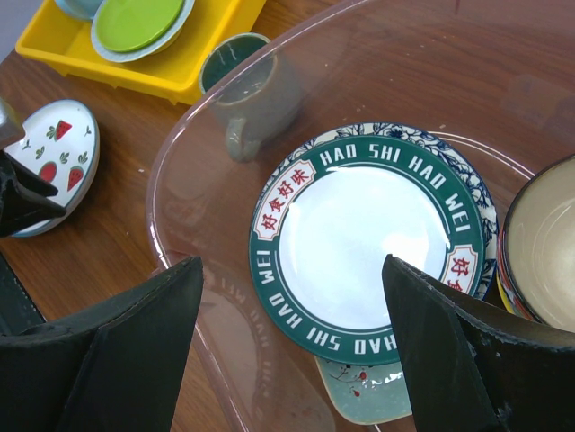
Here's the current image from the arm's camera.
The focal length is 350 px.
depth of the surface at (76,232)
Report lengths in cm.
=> 48.2 centimeters
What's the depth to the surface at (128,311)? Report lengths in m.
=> 0.086 meters
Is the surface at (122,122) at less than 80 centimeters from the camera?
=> yes
